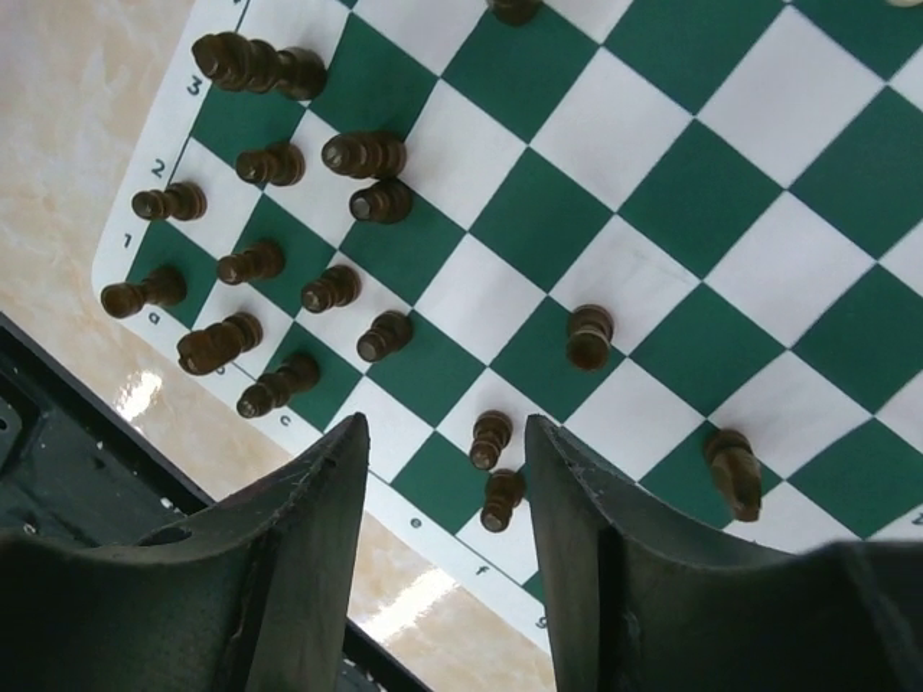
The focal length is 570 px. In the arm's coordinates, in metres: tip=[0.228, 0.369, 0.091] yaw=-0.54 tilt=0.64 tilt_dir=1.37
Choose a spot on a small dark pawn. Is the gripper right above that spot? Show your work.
Small dark pawn: at (180, 202)
Spot straight below the gripper: (495, 353)
Gap right in the picture ~ -0.123 m
Gap up in the picture ~ 0.055 m
Picture right, in the arm's axes = (cos(yaw), sin(yaw)) = (cos(-0.54), sin(-0.54)) = (0.858, -0.514)
Picture up, in the arm's axes = (-sin(yaw), cos(yaw)) = (0.514, 0.858)
Move = gap right * picture right + gap up * picture up = -0.123 * (0.858, -0.514) + 0.055 * (0.514, 0.858) = (-0.077, 0.110) m
Goal = tip + move = (0.228, 0.369) + (-0.077, 0.110) = (0.151, 0.479) m
Length of the move = sqrt((-0.077)**2 + 0.110**2) = 0.134 m
Lined up (within 0.02 m)? 0.134 >= 0.02, so no
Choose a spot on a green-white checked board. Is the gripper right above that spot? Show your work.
Green-white checked board: at (694, 166)
Spot straight below the gripper: (495, 353)
Gap right in the picture ~ 0.064 m
Gap up in the picture ~ 0.069 m
Picture right, in the arm's axes = (cos(yaw), sin(yaw)) = (cos(-0.54), sin(-0.54)) = (0.858, -0.514)
Picture up, in the arm's axes = (-sin(yaw), cos(yaw)) = (0.514, 0.858)
Move = gap right * picture right + gap up * picture up = 0.064 * (0.858, -0.514) + 0.069 * (0.514, 0.858) = (0.090, 0.026) m
Goal = tip + move = (0.228, 0.369) + (0.090, 0.026) = (0.318, 0.395) m
Length of the move = sqrt(0.090**2 + 0.026**2) = 0.094 m
Lined up (within 0.02 m)? 0.094 >= 0.02, so no
